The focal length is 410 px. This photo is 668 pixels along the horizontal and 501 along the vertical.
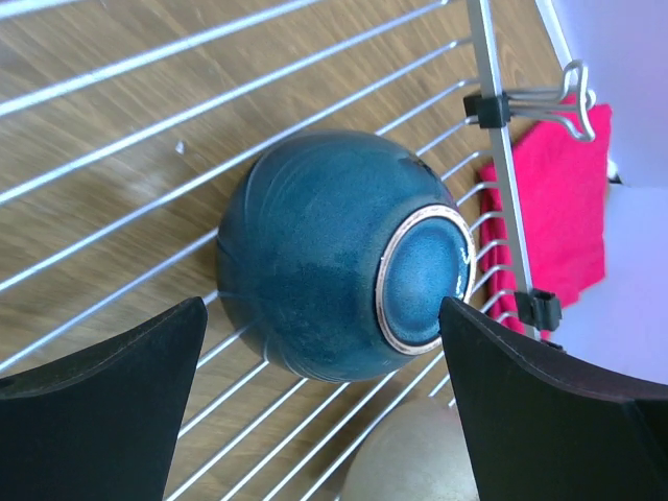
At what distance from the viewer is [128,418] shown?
9.7cm

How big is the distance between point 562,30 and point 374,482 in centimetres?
44.6

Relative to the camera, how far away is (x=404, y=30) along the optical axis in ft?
0.911

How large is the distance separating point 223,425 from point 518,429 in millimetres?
204

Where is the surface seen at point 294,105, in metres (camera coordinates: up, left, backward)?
(0.085, 0.024, -0.237)

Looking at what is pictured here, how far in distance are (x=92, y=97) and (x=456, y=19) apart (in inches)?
10.24

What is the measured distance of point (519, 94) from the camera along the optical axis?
242 mm

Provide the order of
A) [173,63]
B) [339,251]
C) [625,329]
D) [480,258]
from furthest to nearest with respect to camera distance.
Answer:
[625,329]
[480,258]
[173,63]
[339,251]

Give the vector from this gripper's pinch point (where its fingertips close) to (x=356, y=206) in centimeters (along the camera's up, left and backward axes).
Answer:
(3.7, -1.3, 0.0)

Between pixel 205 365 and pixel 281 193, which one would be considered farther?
pixel 205 365

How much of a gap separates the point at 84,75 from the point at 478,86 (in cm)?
28.4

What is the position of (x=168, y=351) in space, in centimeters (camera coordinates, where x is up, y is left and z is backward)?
(-2.9, 4.9, -12.0)

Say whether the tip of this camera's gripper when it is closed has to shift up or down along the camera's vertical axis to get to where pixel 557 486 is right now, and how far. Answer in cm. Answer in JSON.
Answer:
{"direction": "down", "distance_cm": 2.1}

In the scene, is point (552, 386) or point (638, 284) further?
point (638, 284)

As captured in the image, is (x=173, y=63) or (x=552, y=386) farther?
(x=173, y=63)

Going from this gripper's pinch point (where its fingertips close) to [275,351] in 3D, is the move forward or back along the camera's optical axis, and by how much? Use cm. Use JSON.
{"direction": "forward", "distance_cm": 1.9}

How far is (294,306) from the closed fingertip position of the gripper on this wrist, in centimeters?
1.0

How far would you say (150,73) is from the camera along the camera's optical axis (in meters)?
0.189

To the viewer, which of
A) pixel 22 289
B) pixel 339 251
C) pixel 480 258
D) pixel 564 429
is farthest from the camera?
pixel 480 258

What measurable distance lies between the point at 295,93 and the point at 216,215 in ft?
0.277

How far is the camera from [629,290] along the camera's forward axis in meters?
0.513

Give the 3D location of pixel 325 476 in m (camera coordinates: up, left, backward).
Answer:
(-0.166, 0.009, -0.301)

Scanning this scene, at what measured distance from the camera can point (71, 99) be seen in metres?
0.172

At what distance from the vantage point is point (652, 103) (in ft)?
1.449

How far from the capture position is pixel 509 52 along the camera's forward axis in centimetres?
35.4

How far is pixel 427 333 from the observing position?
0.164 m

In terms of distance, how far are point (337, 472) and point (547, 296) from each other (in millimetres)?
206
